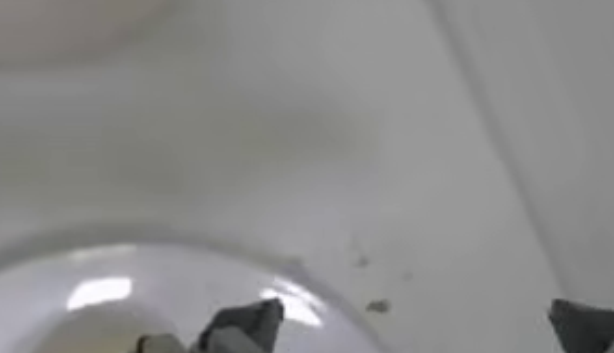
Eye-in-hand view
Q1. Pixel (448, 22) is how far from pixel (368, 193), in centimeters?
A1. 15.6cm

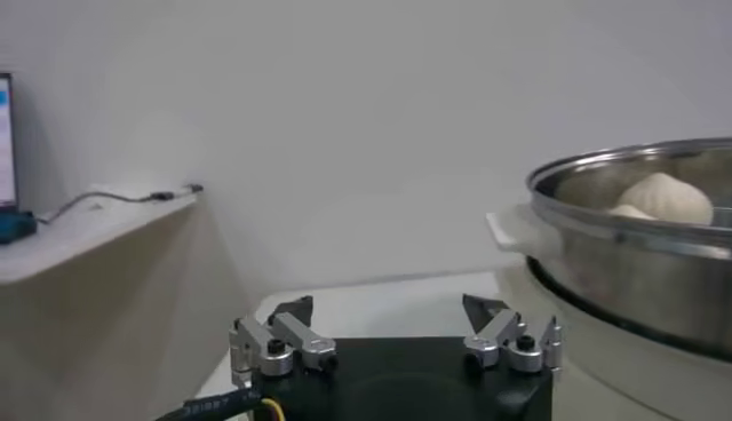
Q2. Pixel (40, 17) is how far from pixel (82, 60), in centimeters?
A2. 8.9cm

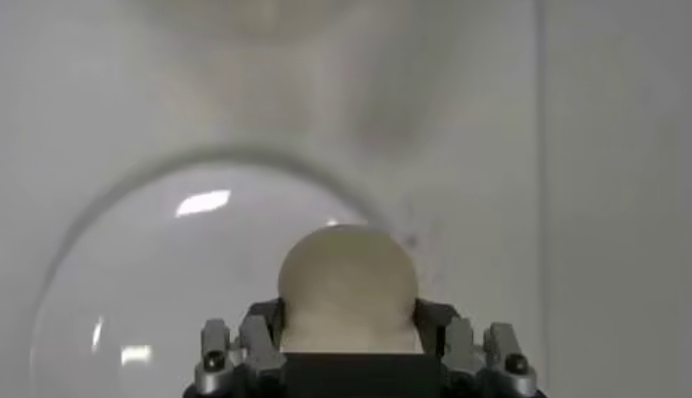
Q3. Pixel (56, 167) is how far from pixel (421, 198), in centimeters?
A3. 33.9cm

